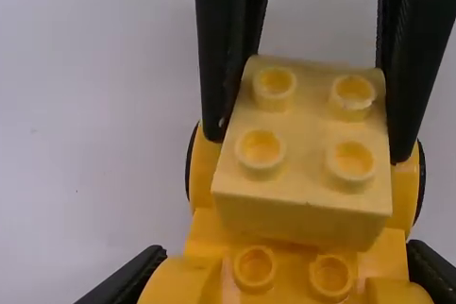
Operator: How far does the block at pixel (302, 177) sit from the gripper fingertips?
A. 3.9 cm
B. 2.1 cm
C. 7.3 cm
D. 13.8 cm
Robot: A
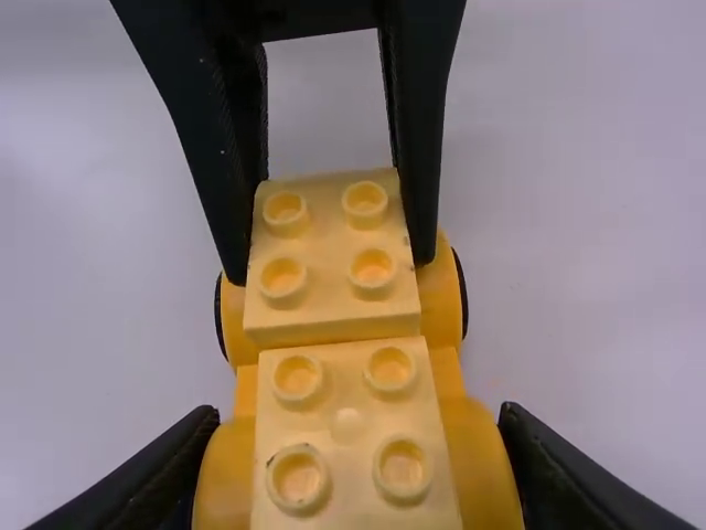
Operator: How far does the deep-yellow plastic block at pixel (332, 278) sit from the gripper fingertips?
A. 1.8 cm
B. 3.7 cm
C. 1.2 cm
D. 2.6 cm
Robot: B
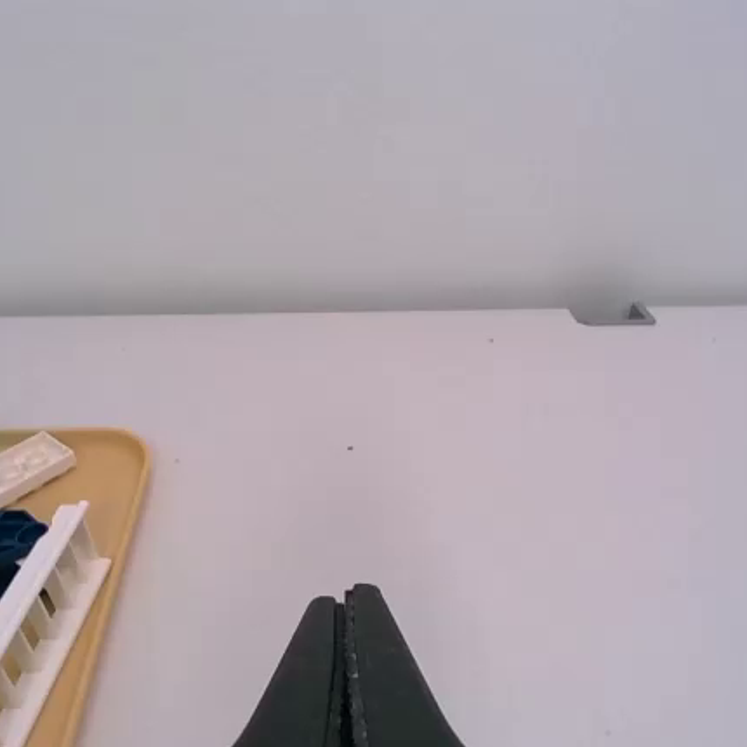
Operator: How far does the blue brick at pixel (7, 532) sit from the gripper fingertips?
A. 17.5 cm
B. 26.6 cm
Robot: B
